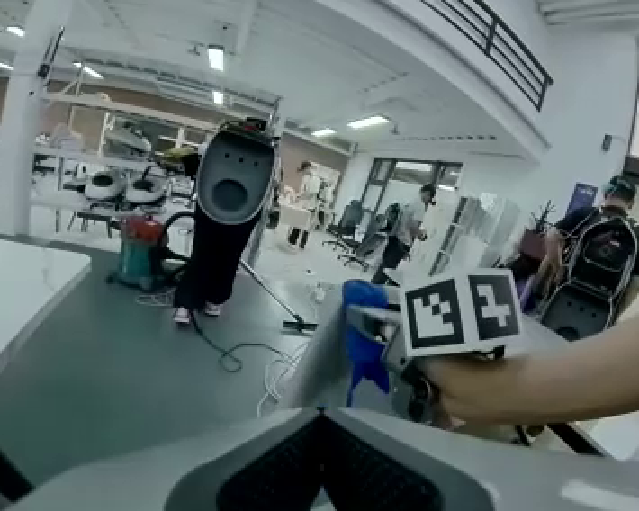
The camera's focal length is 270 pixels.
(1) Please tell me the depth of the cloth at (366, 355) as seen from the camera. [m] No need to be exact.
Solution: 0.3
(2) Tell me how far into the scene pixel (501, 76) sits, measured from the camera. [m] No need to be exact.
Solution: 2.3
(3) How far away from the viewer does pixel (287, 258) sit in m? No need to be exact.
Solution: 4.1
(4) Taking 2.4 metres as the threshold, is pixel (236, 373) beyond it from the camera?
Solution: no
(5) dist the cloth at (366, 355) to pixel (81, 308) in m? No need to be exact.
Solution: 1.7
